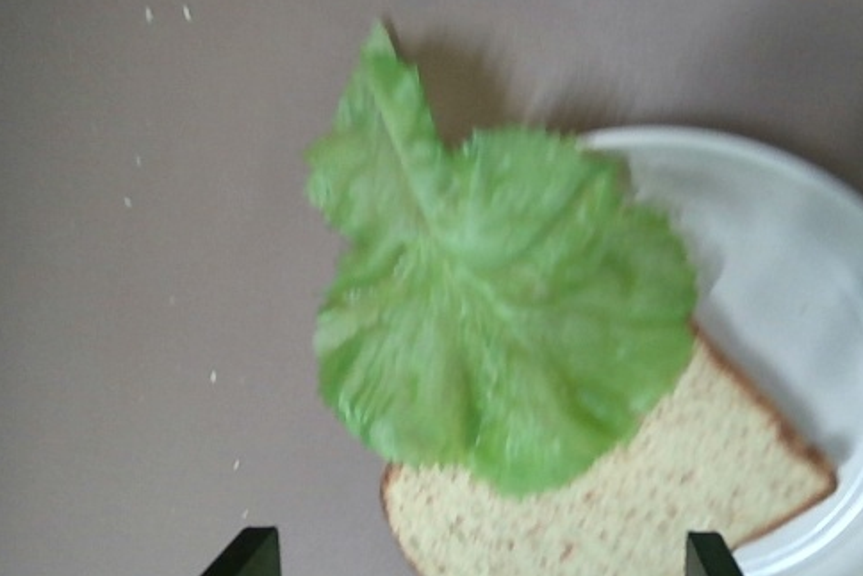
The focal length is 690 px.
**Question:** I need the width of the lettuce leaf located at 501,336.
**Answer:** About 14.2 cm.

